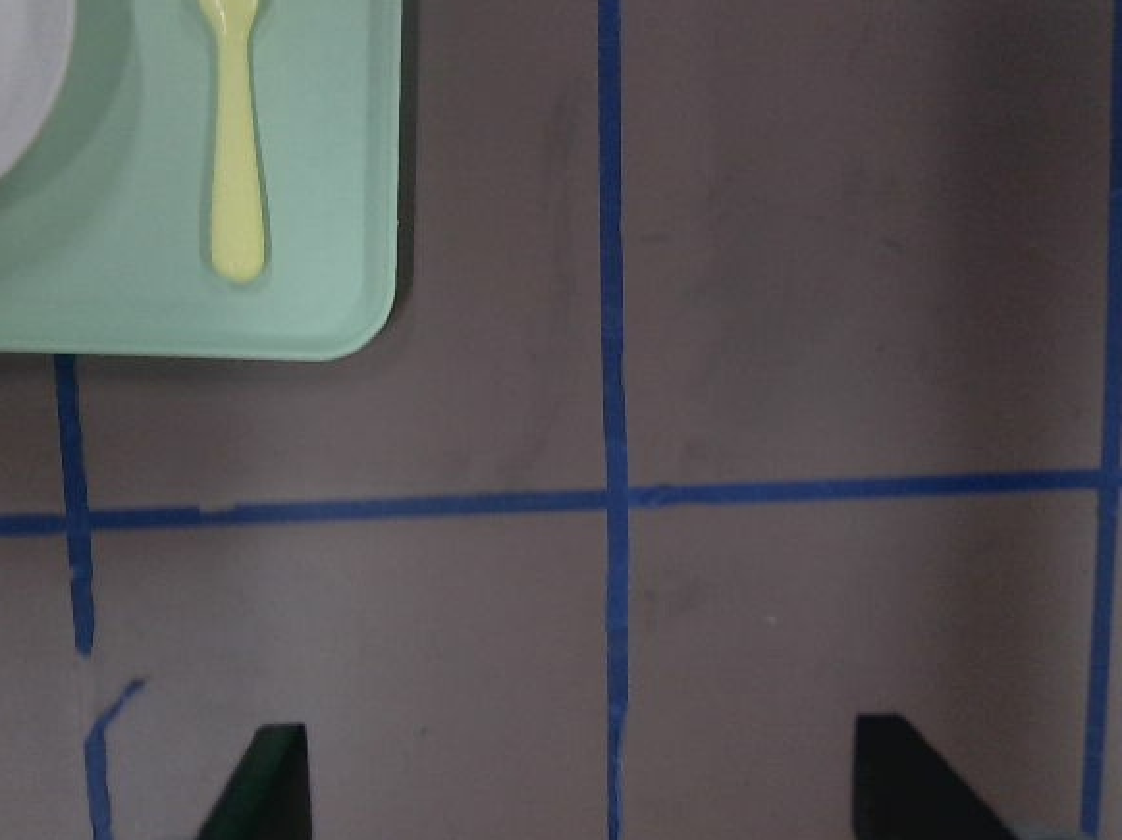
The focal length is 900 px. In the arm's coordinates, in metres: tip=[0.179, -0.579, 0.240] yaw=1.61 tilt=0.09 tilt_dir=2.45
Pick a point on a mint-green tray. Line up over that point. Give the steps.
Mint-green tray: at (83, 253)
Spot straight below the gripper: (509, 527)
Offset right in the image ≈ -0.177 m
Offset up in the image ≈ 0.125 m
Image right, in the arm's axes = (cos(yaw), sin(yaw)) = (cos(1.61), sin(1.61)) = (-0.039, 0.999)
Image up, in the arm's axes = (-sin(yaw), cos(yaw)) = (-0.999, -0.039)
Move = offset right × image right + offset up × image up = -0.177 × (-0.039, 0.999) + 0.125 × (-0.999, -0.039) = (-0.118, -0.182) m
Goal = tip + move = (0.179, -0.579) + (-0.118, -0.182) = (0.061, -0.761) m
Length of the move = √((-0.118)² + (-0.182)²) = 0.217 m
Already lined up (within 0.02 m)? 0.217 ≥ 0.02, so no
